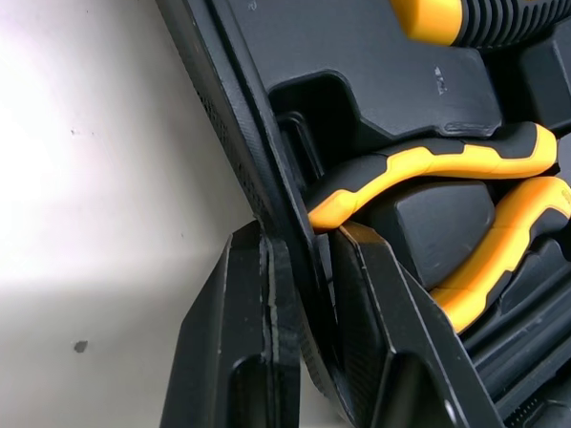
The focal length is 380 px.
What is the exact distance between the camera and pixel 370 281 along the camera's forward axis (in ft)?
0.22

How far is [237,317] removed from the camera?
0.201 feet

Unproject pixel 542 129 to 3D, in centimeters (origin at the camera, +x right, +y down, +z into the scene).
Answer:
(8.2, -2.7, 11.8)

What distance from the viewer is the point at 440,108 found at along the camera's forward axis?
102 mm

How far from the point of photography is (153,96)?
0.323 ft

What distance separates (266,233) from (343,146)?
0.107 ft

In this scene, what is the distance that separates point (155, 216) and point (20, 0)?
61 millimetres

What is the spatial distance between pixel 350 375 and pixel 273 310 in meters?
0.02

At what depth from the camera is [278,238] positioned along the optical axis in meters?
0.08

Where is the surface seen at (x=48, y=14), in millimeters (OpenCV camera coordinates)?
(-58, -49, 91)

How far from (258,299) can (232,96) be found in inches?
1.52

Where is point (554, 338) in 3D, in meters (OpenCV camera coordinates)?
(0.090, 0.042, 0.124)

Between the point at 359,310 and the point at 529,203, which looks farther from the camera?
the point at 529,203

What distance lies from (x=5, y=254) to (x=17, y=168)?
0.02m

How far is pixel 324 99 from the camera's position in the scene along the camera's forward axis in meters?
0.09

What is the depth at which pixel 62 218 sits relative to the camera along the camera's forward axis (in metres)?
0.09

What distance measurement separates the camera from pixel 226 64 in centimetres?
7.2

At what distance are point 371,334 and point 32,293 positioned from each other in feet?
0.25

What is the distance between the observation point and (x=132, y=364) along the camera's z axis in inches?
3.63

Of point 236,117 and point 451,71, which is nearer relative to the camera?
point 236,117
